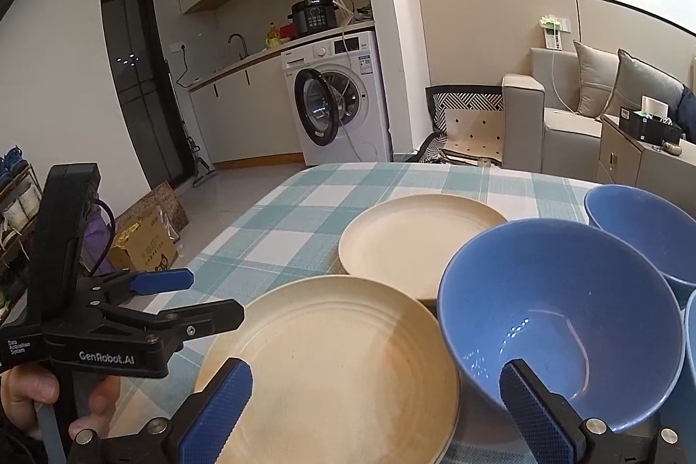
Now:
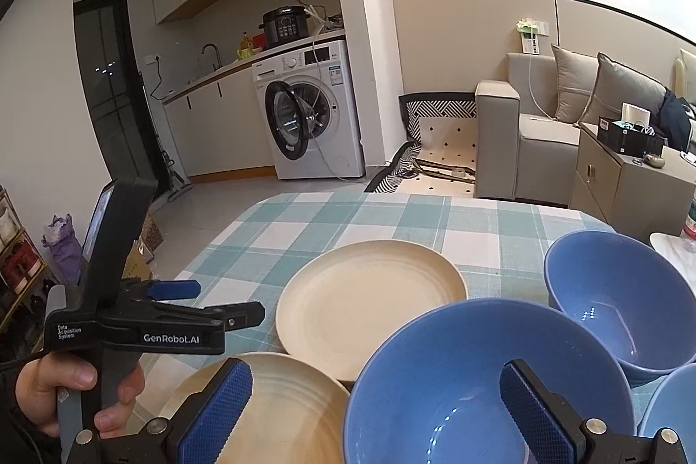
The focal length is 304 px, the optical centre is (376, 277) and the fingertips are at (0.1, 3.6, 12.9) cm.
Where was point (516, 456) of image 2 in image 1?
[576, 370]
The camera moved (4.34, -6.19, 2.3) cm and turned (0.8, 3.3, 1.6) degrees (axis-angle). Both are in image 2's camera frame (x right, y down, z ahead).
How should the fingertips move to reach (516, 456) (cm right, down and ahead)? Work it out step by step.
In image 1: (576, 370)
Lens distortion: too large to triangulate
Estimated depth ≈ 17.0 cm
Right of the camera ≈ 9.9 cm
Down from the camera ≈ 12.6 cm
Offset = (right, down, depth) - fingertips = (9.9, 12.6, 17.0) - (0.1, 3.6, 12.9) = (9.8, 9.0, 4.1) cm
If I closed now, would that point be between the fingertips? no
